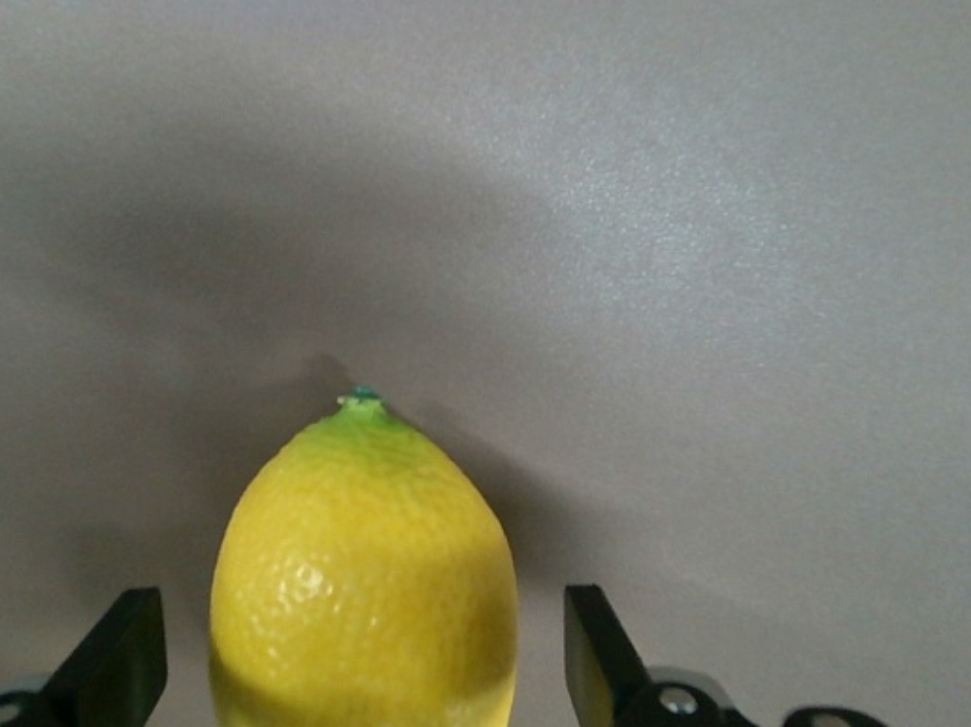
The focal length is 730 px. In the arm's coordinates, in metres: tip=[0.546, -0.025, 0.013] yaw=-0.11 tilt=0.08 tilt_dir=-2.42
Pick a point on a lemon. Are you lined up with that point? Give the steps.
Lemon: pixel (366, 607)
Spot straight below the gripper: (365, 601)
Offset right in the picture ≈ 0.005 m
Offset up in the picture ≈ 0.022 m
Picture right, in the arm's axes = (cos(yaw), sin(yaw)) = (cos(-0.11), sin(-0.11)) = (0.994, -0.110)
Picture up, in the arm's axes = (-sin(yaw), cos(yaw)) = (0.110, 0.994)
Move = offset right × picture right + offset up × picture up = 0.005 × (0.994, -0.110) + 0.022 × (0.110, 0.994) = (0.007, 0.021) m
Goal = tip + move = (0.546, -0.025) + (0.007, 0.021) = (0.553, -0.004) m
Distance to move = √(0.007² + 0.021²) = 0.022 m
Lined up (within 0.02 m)? 0.022 ≥ 0.02, so no
